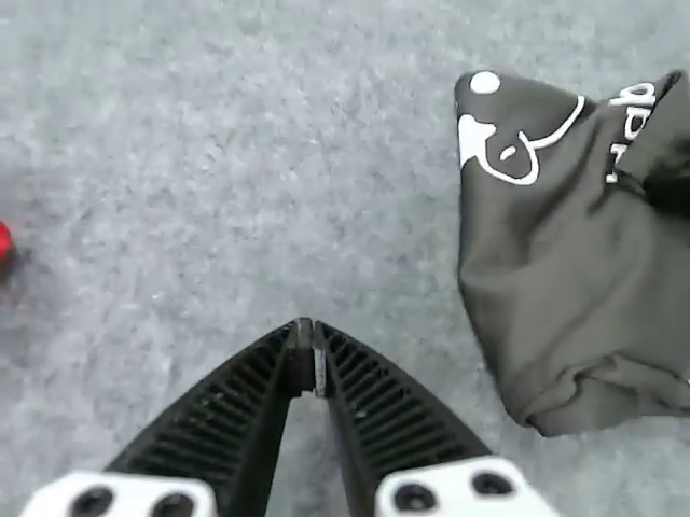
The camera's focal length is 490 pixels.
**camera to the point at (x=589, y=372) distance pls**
18.4cm

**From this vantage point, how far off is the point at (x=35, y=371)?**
15.1cm

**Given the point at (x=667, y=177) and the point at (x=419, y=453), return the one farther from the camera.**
the point at (x=667, y=177)

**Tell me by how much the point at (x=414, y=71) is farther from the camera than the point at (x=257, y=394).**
13.1cm

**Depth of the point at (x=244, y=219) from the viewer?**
18.5cm

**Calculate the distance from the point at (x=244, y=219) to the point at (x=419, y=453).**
12.2cm

